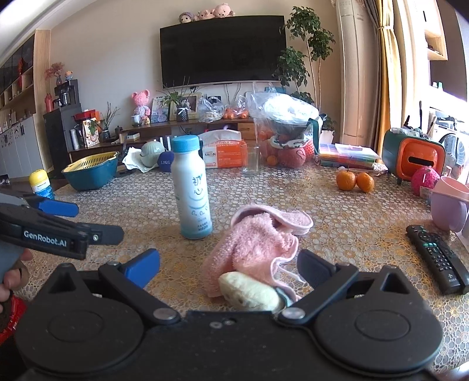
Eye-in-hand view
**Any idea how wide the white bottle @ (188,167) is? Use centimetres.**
Around 4.7 centimetres

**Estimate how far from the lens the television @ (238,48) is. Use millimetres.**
Around 1637 millimetres

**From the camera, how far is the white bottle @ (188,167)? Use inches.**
Around 11.5 inches

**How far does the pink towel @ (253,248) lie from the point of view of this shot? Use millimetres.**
Around 229 millimetres

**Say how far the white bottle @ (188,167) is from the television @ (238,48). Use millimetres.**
Around 1893 millimetres

